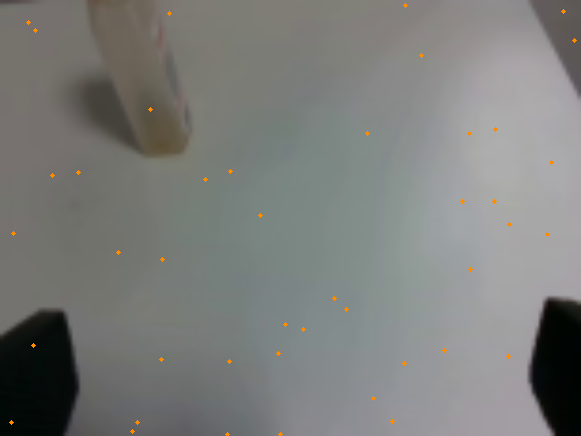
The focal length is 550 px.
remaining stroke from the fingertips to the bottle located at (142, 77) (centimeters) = 35
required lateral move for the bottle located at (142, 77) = left
